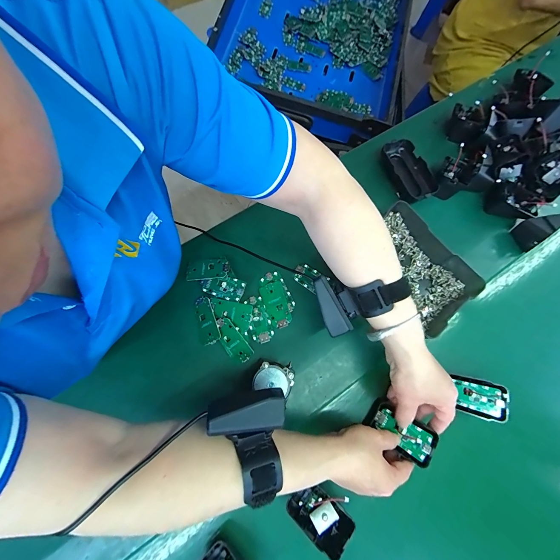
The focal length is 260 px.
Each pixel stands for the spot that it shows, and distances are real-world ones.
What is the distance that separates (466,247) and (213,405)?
43.2 centimetres

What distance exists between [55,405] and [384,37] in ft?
3.43

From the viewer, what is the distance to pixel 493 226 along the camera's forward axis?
42.3 centimetres

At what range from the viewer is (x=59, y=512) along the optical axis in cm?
17.7

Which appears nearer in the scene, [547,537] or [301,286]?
[301,286]

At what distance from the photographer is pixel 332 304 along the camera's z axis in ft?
0.98

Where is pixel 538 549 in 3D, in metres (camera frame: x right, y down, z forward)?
(0.495, 0.517, 0.505)

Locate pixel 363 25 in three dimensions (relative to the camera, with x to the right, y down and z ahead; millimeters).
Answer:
(236, -718, 743)

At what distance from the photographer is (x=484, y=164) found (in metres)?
0.41

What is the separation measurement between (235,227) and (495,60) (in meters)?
0.92

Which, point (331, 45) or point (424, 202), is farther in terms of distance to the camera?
point (331, 45)

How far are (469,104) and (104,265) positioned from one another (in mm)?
623

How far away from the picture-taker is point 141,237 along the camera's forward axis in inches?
9.79

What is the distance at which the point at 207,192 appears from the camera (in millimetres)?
1166

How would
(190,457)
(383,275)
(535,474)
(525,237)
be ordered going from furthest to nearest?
1. (535,474)
2. (525,237)
3. (383,275)
4. (190,457)

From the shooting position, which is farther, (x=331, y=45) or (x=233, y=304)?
(x=331, y=45)

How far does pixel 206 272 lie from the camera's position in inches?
14.75

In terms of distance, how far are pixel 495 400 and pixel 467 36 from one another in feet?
3.25

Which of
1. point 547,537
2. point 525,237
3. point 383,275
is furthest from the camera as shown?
point 547,537

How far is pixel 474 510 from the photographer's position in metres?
0.58

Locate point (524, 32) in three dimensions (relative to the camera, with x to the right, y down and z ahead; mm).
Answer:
(642, -650, 692)

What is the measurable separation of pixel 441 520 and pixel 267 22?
4.389 feet

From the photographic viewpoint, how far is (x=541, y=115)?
0.41 metres
